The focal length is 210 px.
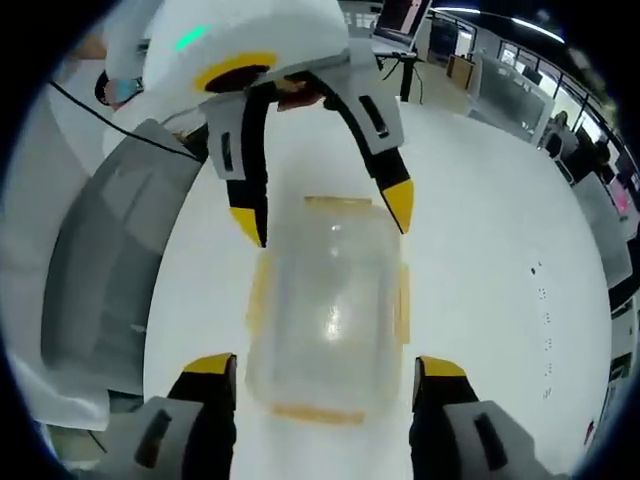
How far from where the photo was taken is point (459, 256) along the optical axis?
0.769ft

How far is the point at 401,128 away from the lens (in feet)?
0.299

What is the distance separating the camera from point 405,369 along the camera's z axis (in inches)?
7.24

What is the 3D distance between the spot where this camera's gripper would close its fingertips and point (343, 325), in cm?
8.6

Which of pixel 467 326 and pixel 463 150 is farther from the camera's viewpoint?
pixel 463 150

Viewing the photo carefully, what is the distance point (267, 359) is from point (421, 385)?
0.167 metres

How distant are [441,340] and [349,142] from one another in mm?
345

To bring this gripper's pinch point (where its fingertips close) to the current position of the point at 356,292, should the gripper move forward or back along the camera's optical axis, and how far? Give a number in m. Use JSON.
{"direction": "forward", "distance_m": 0.097}

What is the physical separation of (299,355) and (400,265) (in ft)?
0.497

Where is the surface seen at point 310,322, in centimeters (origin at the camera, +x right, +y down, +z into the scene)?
(-1.1, 7.2, 21.4)

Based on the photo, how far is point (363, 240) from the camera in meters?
0.252

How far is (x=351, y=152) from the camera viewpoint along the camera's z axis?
1.080ft

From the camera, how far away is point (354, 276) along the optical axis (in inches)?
9.18

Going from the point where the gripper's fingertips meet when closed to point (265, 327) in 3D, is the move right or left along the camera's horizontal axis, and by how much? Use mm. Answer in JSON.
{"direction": "left", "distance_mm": 72}

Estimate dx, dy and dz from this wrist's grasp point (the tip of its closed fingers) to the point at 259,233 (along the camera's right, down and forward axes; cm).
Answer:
(-6.1, -7.2, 3.6)

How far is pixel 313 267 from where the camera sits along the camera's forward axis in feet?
0.791

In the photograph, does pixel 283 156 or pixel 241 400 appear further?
pixel 283 156

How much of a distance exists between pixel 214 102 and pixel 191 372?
5.82 inches

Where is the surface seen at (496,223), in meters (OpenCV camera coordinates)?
(0.287, -0.051, 0.253)

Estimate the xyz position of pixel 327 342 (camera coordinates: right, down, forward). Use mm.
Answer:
(7, 91, 203)

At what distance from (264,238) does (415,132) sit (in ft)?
1.304

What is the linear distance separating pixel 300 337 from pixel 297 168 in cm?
25.1

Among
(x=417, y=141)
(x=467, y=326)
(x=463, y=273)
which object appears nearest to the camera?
(x=467, y=326)

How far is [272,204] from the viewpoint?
0.286 m

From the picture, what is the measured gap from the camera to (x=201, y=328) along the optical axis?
0.213m

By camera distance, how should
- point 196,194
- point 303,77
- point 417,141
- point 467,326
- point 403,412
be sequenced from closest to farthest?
point 303,77 < point 403,412 < point 467,326 < point 196,194 < point 417,141

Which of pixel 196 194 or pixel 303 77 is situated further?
pixel 196 194
